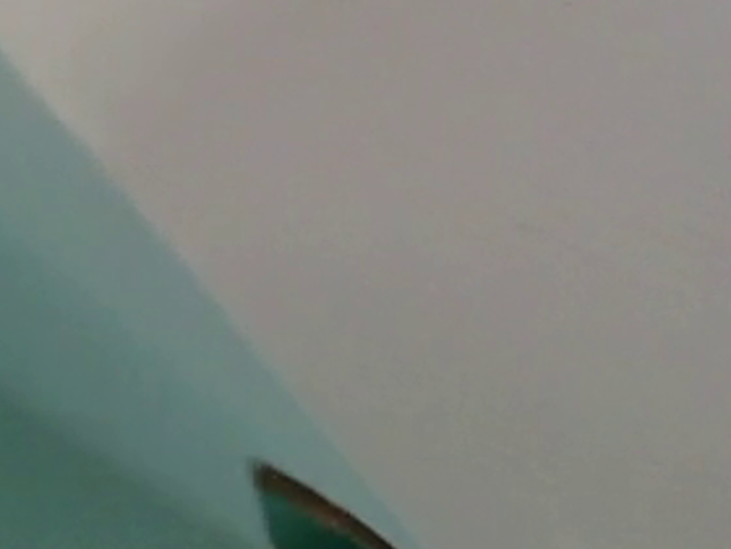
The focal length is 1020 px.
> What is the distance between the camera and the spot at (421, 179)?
9.1 inches.
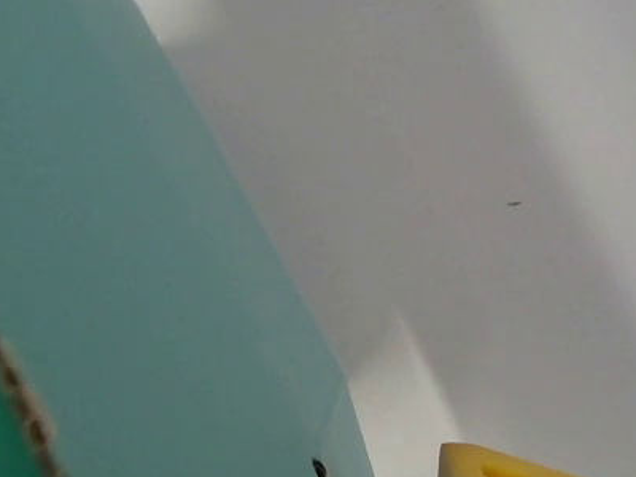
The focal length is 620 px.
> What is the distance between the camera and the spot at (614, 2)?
9.9 inches.
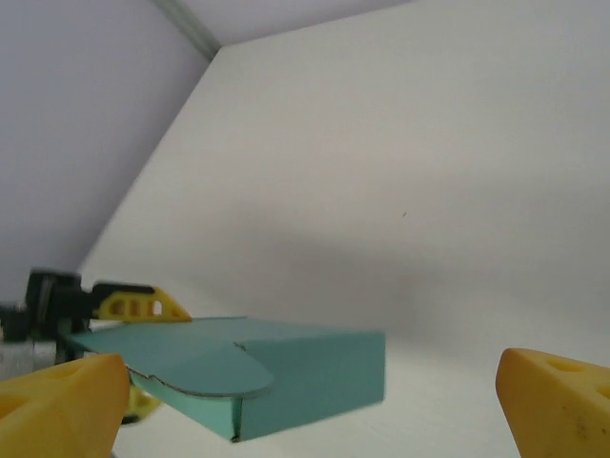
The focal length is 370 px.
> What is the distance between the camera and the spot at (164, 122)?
32.3 inches.
